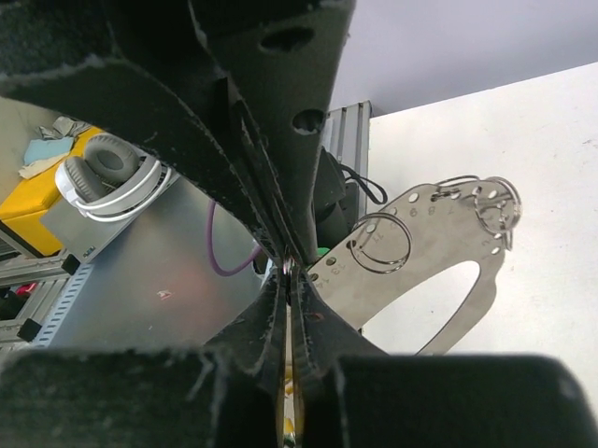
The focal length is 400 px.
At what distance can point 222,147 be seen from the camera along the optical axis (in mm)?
93

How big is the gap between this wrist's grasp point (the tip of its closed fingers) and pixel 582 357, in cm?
29.2

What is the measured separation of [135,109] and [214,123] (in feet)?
0.06

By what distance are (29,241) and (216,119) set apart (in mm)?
2701

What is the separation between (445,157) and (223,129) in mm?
490

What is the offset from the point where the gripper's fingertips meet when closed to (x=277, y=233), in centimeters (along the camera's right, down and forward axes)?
(-0.4, -1.6, -1.9)

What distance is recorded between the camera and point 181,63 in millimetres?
72

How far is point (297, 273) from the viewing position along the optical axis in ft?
0.44

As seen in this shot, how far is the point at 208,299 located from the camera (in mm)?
514

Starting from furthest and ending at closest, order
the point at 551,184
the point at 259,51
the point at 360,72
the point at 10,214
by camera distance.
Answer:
the point at 10,214, the point at 360,72, the point at 551,184, the point at 259,51

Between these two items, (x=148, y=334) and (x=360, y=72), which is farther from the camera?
(x=360, y=72)

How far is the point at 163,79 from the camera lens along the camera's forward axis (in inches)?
2.65

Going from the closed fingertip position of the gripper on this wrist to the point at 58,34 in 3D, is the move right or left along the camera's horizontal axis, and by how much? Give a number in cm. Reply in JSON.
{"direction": "left", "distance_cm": 2.9}

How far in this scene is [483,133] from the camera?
0.53m

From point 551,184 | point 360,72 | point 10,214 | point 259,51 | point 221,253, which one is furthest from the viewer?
point 10,214

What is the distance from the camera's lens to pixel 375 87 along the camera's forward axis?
696 millimetres

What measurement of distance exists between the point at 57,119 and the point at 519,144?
2925mm

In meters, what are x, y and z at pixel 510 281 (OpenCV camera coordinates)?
(0.199, 0.054, 0.379)

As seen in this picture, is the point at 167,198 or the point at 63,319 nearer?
the point at 63,319

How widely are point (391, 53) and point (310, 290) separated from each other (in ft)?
2.06

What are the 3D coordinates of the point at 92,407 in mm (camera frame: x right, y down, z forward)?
(-16, 14, 30)

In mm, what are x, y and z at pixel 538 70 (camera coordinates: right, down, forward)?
(373, -239, 630)

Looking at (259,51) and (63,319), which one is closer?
(259,51)

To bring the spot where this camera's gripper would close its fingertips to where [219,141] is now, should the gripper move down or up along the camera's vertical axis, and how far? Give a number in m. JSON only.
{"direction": "up", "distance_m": 0.038}

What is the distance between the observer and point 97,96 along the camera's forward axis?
0.207 feet

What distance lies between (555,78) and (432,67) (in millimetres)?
178

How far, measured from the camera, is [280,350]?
0.07 metres
